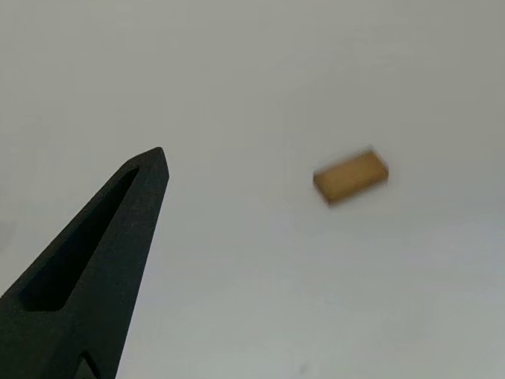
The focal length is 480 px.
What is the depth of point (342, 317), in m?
0.358
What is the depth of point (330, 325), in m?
0.354
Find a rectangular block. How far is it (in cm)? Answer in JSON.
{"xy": [360, 171], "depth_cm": 42.2}
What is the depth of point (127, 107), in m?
0.510
